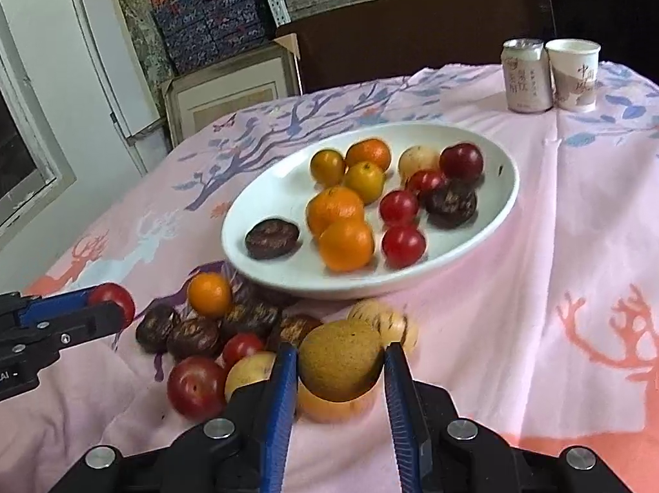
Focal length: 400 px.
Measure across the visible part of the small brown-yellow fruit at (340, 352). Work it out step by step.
Real size ≈ 2.6 cm
Endpoints: (340, 321), (340, 402)
Apparent size = 402 - 321 = 81 px
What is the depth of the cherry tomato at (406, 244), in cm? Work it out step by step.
Real size ≈ 3.0 cm
Endpoints: (383, 252), (425, 238)
Apparent size = sqrt((425 - 383)^2 + (252 - 238)^2) = 44 px
Depth = focal length * real size / apparent size = 400 * 3.0 / 44 = 27.3 cm
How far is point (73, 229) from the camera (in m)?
1.223
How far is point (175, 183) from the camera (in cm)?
57.0
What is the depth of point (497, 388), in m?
0.186
